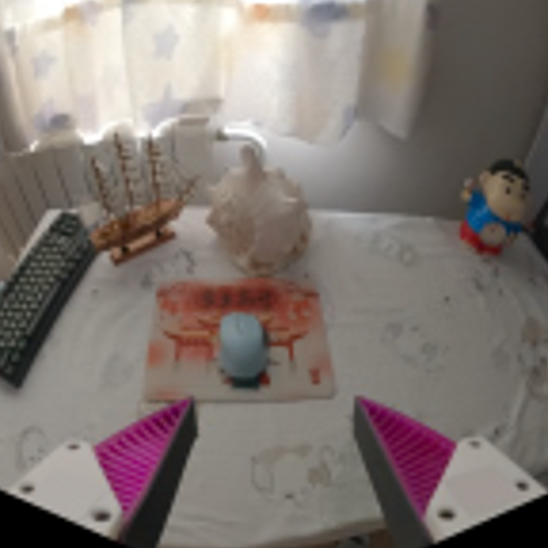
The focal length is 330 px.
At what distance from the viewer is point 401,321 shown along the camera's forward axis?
0.520 metres

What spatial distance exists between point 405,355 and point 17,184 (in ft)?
3.477

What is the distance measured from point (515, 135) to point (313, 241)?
2.410 ft

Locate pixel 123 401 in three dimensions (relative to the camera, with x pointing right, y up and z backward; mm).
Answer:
(-202, -170, -392)

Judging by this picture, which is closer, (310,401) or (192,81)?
(310,401)

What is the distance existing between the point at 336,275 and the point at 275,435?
296mm

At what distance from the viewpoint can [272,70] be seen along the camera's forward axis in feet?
1.922

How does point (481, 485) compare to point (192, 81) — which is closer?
point (481, 485)

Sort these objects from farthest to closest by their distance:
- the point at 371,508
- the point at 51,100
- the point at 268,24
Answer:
the point at 51,100 → the point at 268,24 → the point at 371,508

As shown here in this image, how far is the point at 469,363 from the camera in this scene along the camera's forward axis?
0.470m

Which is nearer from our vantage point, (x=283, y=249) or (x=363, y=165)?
(x=283, y=249)

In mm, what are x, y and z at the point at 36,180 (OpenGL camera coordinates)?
(-670, 263, -729)

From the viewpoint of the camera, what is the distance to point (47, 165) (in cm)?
69.9

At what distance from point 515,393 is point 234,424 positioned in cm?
46.7

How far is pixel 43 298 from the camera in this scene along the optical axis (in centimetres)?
44.1

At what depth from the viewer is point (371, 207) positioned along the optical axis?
97.1 cm

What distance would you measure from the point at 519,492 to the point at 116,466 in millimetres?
120

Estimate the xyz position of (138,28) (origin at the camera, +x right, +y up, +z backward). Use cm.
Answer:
(-27.8, 50.2, -49.5)

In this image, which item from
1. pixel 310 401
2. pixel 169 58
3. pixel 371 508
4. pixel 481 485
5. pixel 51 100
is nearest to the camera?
pixel 481 485

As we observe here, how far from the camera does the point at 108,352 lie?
0.436m

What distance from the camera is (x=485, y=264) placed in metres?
0.624

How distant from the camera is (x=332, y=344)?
0.485m

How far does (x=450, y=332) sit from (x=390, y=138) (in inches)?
21.42
